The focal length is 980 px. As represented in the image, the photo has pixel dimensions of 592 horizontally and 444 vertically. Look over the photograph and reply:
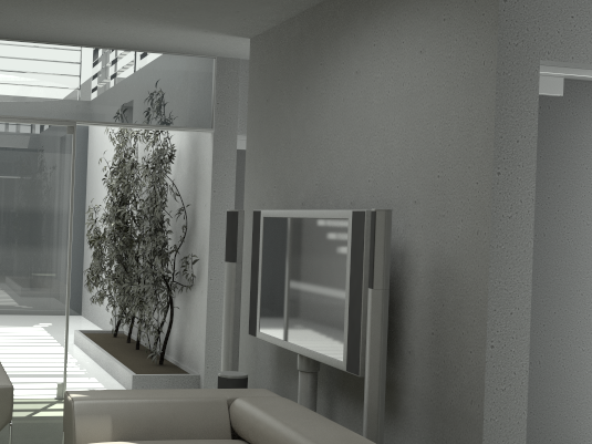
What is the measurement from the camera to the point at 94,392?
447 cm

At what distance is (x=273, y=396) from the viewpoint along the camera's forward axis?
4.65m

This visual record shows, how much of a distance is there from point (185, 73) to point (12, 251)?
1938 millimetres

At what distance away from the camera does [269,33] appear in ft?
21.7

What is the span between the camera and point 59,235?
287 inches

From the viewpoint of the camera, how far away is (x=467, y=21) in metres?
4.29

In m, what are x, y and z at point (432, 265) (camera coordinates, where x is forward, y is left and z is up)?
(4.49, -0.60, -0.19)

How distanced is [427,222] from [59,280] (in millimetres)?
3668

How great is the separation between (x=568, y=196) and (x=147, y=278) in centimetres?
451

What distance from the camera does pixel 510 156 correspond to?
4101 mm

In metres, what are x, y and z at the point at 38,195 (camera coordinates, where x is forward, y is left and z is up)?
(7.23, 1.94, 0.20)

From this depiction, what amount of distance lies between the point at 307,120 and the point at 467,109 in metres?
1.81

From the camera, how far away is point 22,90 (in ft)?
23.7

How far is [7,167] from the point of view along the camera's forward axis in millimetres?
7145

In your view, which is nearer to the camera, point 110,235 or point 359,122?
point 359,122

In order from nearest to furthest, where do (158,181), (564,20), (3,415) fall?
(564,20) < (3,415) < (158,181)

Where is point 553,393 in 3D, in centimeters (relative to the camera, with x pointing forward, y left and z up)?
(439, -110, -74)

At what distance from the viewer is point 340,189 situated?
5453mm

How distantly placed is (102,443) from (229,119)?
408 cm

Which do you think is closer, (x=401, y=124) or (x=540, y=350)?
(x=540, y=350)

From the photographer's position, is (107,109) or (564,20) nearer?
(564,20)

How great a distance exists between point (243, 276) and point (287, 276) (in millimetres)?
1444

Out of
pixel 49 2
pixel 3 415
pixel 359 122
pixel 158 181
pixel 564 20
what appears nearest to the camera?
pixel 564 20
